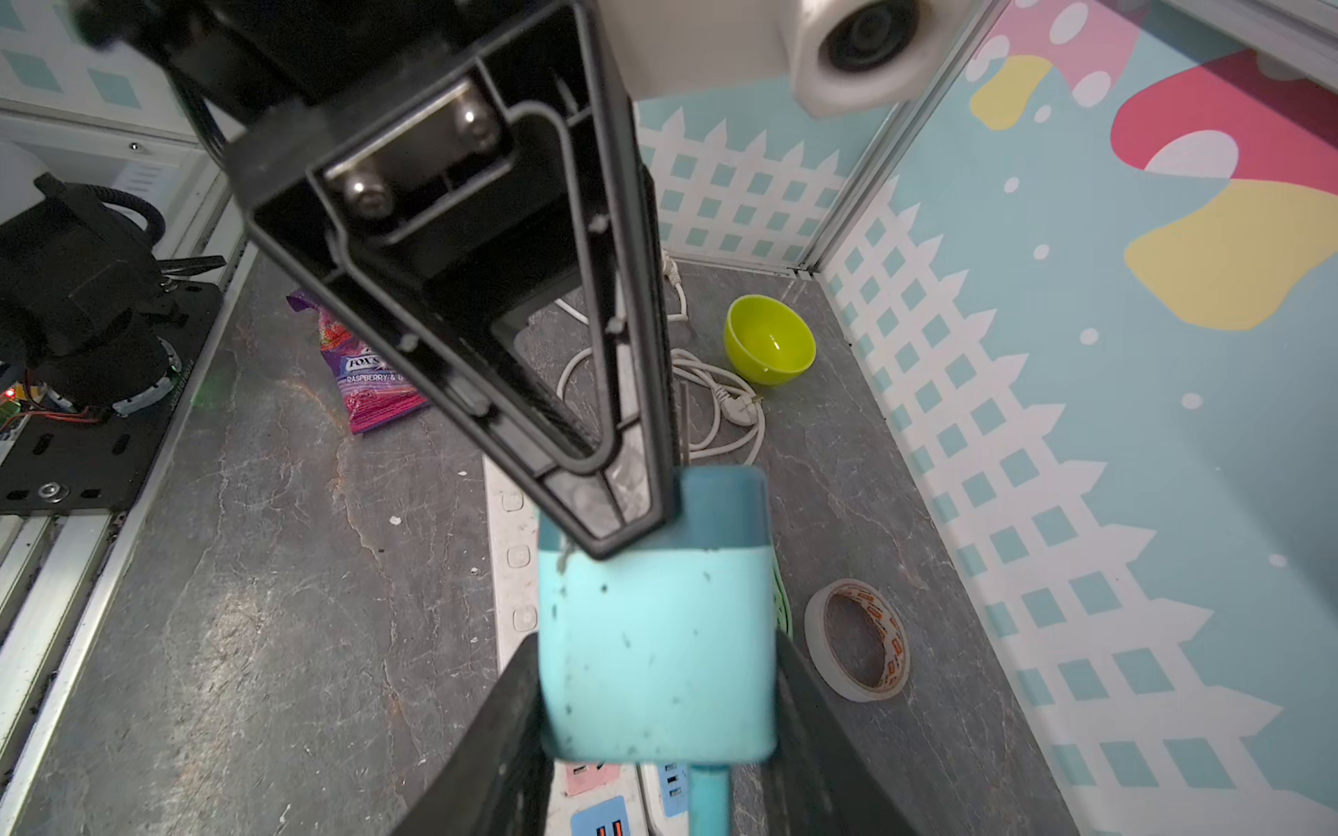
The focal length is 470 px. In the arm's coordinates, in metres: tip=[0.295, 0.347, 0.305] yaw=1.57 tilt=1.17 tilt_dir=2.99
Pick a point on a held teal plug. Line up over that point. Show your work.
Held teal plug: at (656, 635)
Where the gripper would land: (661, 671)
Gap right in the picture ≈ -0.007 m
Gap up in the picture ≈ 0.001 m
Picture right, in the arm's axes = (cos(yaw), sin(yaw)) = (cos(1.57), sin(1.57)) = (0.001, 1.000)
Picture up, in the arm's axes = (-sin(yaw), cos(yaw)) = (-1.000, 0.001)
Move = gap right × picture right + gap up × picture up = -0.007 × (0.001, 1.000) + 0.001 × (-1.000, 0.001) = (-0.001, -0.007) m
Goal = tip + move = (0.295, 0.347) + (-0.001, -0.007) = (0.294, 0.340) m
Distance to move = √((-0.001)² + (-0.007)²) = 0.007 m
Lined up before the move (within 0.02 m)? 0.007 < 0.02, so yes
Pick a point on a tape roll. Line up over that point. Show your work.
Tape roll: at (858, 642)
Where the gripper would land: (661, 671)
Gap right in the picture ≈ 0.289 m
Gap up in the picture ≈ 0.093 m
Picture right, in the arm's axes = (cos(yaw), sin(yaw)) = (cos(1.57), sin(1.57)) = (0.001, 1.000)
Picture up, in the arm's axes = (-sin(yaw), cos(yaw)) = (-1.000, 0.001)
Move = gap right × picture right + gap up × picture up = 0.289 × (0.001, 1.000) + 0.093 × (-1.000, 0.001) = (-0.093, 0.289) m
Goal = tip + move = (0.295, 0.347) + (-0.093, 0.289) = (0.202, 0.636) m
Distance to move = √((-0.093)² + 0.289²) = 0.304 m
Lined up before the move (within 0.02 m)? 0.304 ≥ 0.02, so no
